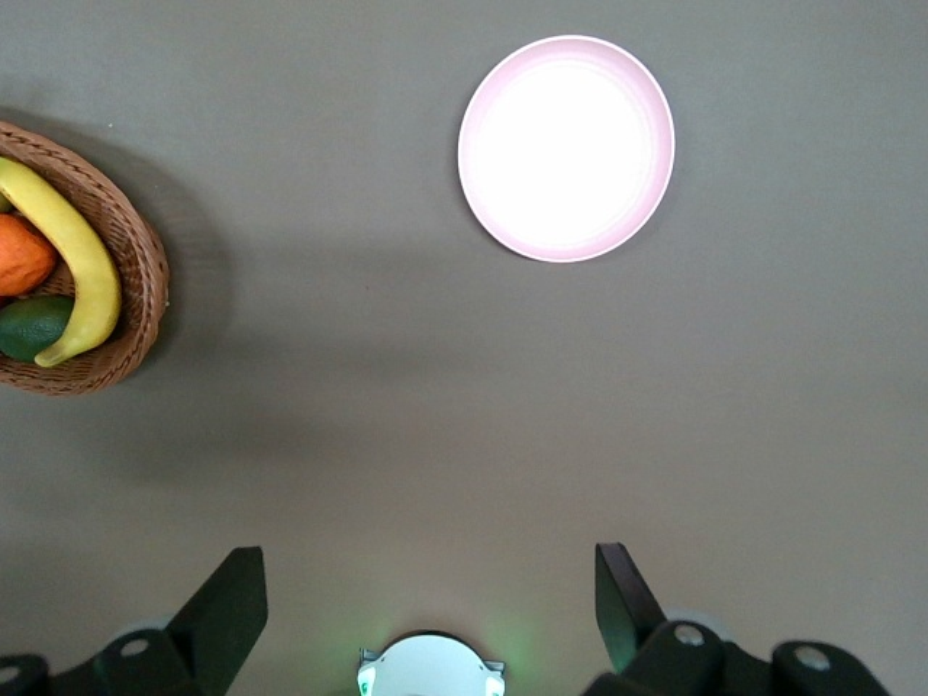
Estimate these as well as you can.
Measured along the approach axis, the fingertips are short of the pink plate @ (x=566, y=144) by thirty-eight centimetres.
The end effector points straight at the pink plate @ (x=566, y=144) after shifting eleven centimetres to the right and twenty-one centimetres up.
